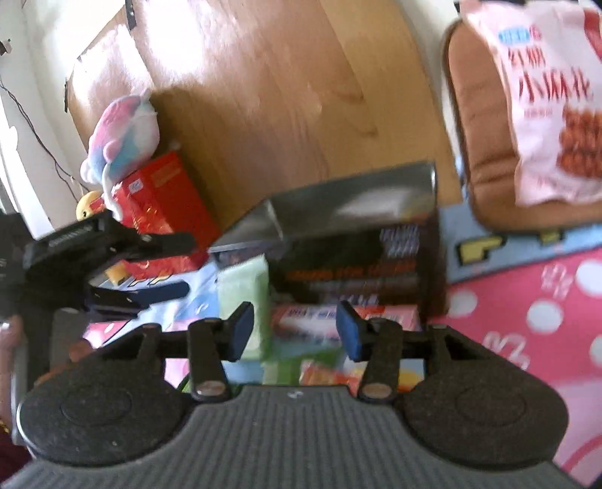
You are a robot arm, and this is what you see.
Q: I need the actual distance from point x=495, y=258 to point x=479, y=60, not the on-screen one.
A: About 219 mm
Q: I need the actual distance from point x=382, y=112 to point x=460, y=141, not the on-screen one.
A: About 105 mm
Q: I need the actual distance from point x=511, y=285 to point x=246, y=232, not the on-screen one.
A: About 231 mm
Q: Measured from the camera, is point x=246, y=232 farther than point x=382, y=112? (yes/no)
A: No
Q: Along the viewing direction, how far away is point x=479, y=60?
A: About 210 mm
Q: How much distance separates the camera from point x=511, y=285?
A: About 162 mm
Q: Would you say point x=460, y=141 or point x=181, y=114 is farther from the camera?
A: Point x=181, y=114
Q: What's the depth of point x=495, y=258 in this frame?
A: About 194 mm
